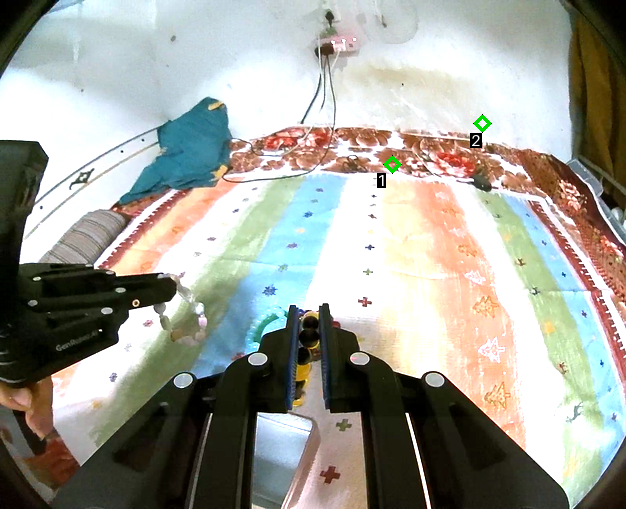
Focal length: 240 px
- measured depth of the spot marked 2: 685 mm.
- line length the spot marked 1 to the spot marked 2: 503 mm.
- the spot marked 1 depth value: 708 mm.
